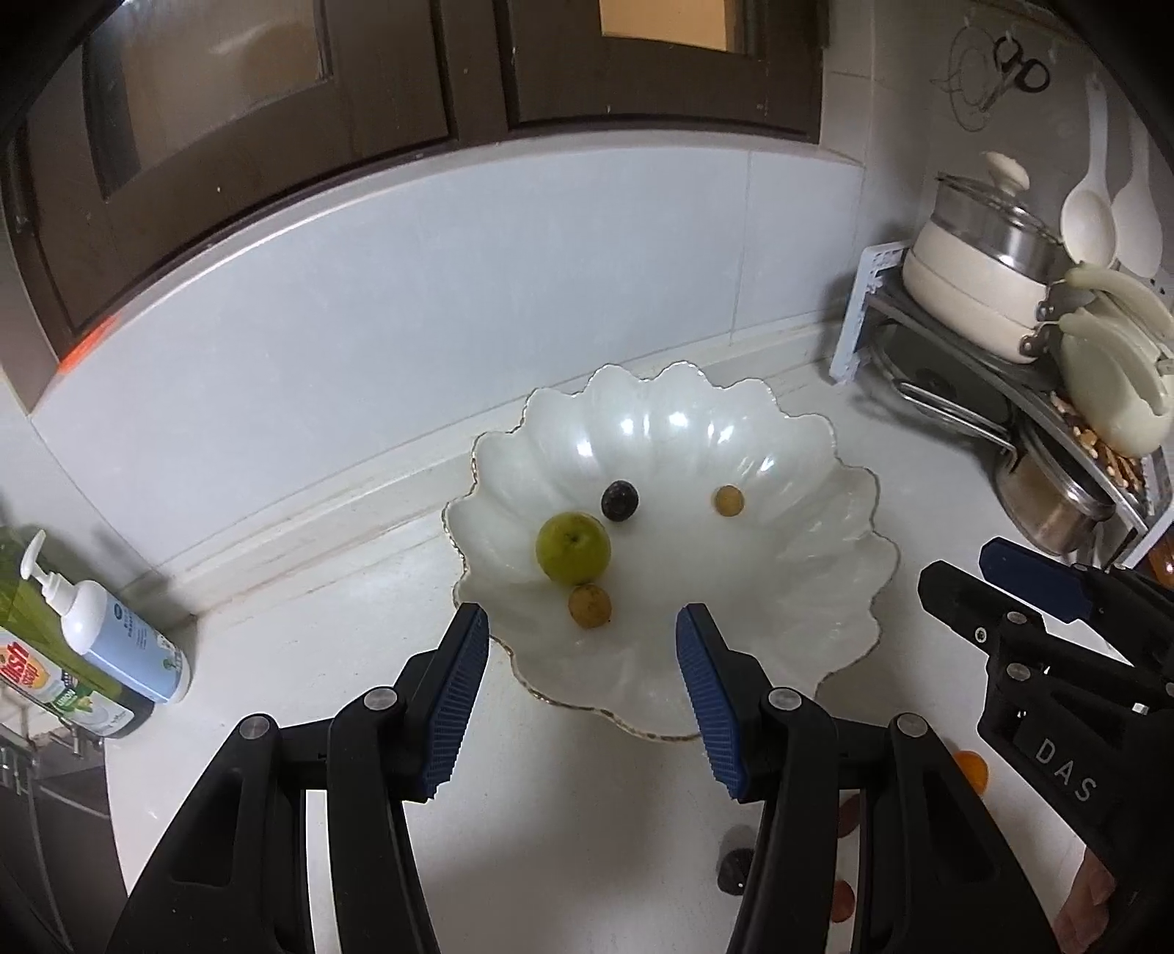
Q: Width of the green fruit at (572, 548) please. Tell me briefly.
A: The green fruit at (572, 548) measures 0.047 metres across.
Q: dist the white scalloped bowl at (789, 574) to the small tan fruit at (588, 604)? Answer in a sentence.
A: distance from the white scalloped bowl at (789, 574) to the small tan fruit at (588, 604) is roughly 0.142 metres
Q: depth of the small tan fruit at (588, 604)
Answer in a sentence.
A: The distance from the camera to the small tan fruit at (588, 604) is 0.272 metres.
